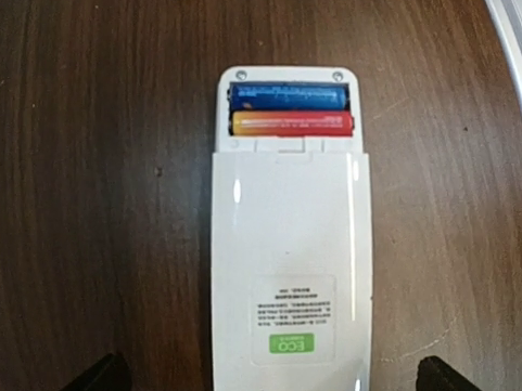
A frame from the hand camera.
[request] In a Cartesian frame with y pointing up over the image, would subtracting the y of the red battery at pixel [292, 124] from the y of the white remote control at pixel [290, 289] give a positive or negative number?
A: positive B: negative
[reply] B
[request] Suppose the gripper picks items starting from the bottom of the frame and working up. Which of the white remote control at pixel [290, 289] or the red battery at pixel [292, 124] does it pick second?
A: the red battery B: the white remote control
[reply] A
